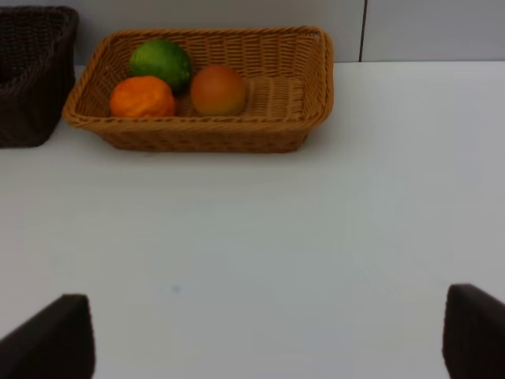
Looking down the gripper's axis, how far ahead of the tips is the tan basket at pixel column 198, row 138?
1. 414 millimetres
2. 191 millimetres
1
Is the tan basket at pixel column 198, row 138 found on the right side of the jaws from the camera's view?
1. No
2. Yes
1
